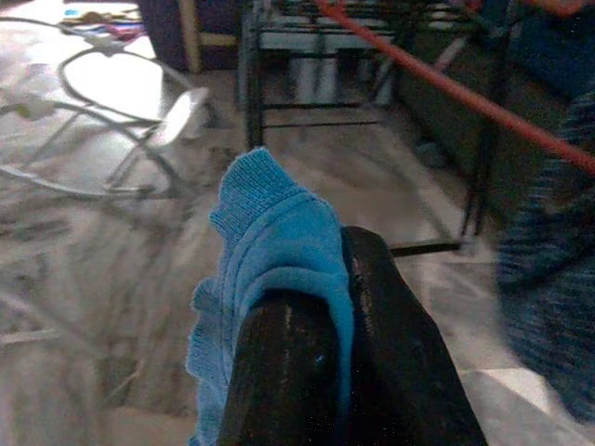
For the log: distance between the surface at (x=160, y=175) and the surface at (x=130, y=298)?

roughly 15.6 inches

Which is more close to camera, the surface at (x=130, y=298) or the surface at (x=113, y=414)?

the surface at (x=113, y=414)

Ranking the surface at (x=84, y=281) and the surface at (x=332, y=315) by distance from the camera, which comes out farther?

the surface at (x=84, y=281)

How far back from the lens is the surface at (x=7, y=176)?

roughly 37.6 inches

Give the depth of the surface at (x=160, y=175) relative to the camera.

roughly 41.9 inches

